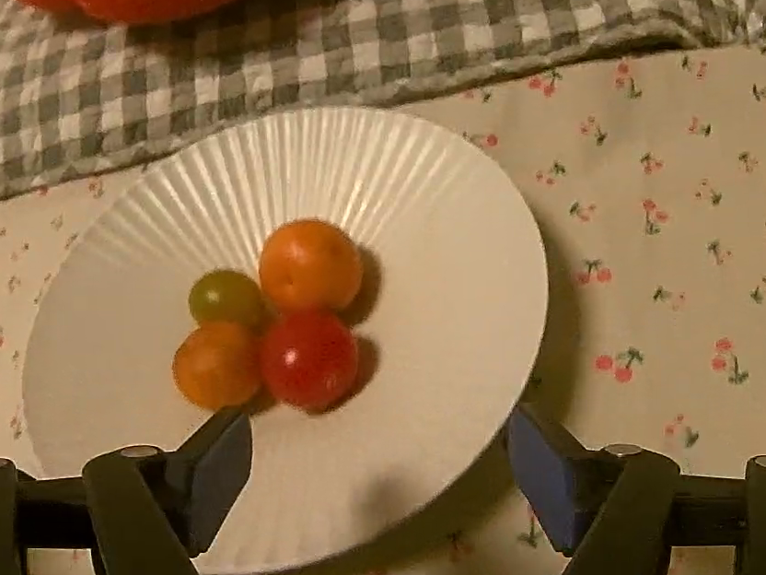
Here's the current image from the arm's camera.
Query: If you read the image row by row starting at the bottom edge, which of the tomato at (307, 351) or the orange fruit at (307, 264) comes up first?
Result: the tomato
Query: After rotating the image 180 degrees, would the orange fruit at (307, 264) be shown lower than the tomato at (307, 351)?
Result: yes
